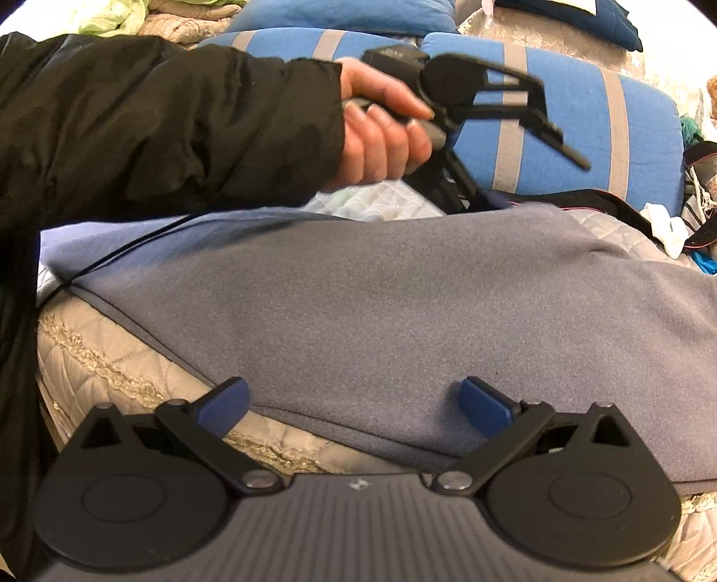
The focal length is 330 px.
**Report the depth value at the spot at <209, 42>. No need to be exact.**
59cm

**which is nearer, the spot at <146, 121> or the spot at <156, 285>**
The spot at <146, 121>

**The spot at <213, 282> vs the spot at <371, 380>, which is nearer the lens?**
The spot at <371, 380>

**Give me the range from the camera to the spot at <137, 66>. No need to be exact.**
12cm

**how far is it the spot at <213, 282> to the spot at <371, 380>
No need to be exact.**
11cm

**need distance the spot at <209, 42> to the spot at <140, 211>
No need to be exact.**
78cm

